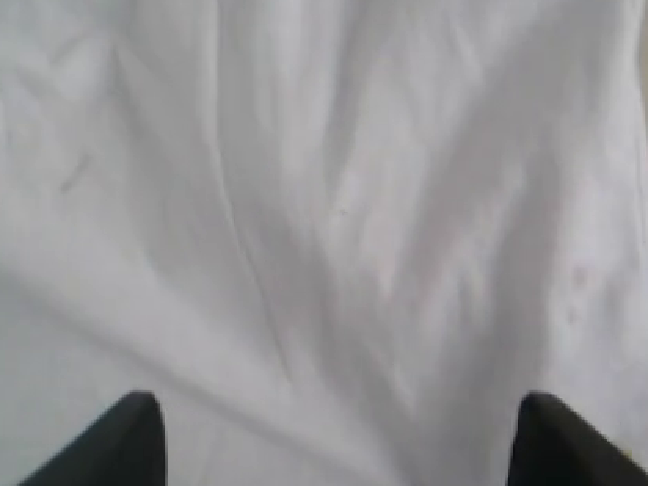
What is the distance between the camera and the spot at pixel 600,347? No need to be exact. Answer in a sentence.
The camera's distance to the spot at pixel 600,347 comes out to 20 cm.
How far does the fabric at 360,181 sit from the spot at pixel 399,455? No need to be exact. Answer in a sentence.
The distance of the spot at pixel 399,455 from the fabric at 360,181 is about 8 cm.
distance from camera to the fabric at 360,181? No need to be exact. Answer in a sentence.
The z-distance from the camera to the fabric at 360,181 is 22 cm.
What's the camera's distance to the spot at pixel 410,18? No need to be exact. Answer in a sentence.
Measured from the camera, the spot at pixel 410,18 is 21 cm away.
